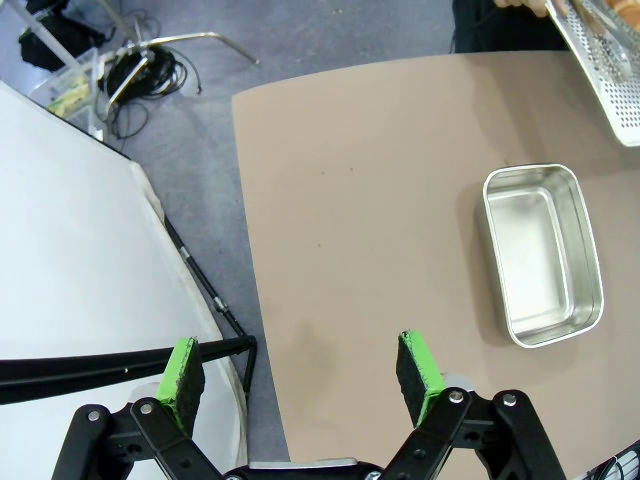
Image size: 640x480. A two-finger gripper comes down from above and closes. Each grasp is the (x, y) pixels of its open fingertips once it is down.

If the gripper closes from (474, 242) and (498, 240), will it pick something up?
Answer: Yes

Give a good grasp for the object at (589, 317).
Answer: [[466, 254], [510, 254]]

